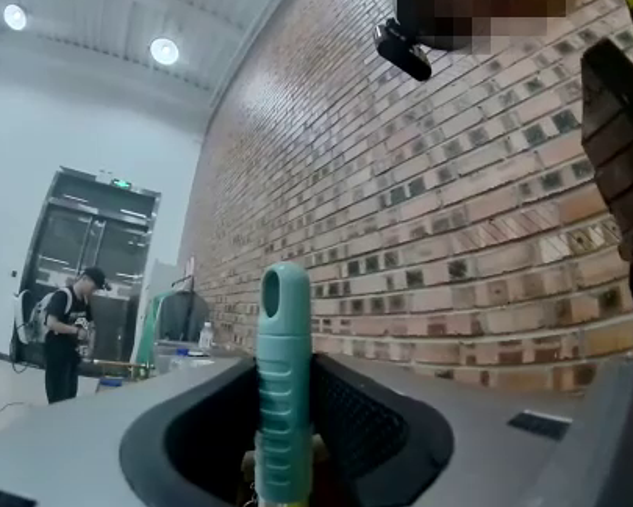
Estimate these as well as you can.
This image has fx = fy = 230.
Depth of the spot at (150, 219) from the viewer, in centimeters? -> 340
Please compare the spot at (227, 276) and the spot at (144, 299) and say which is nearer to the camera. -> spot at (227, 276)
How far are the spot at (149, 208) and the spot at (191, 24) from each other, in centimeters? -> 352
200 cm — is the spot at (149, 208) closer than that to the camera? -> nope
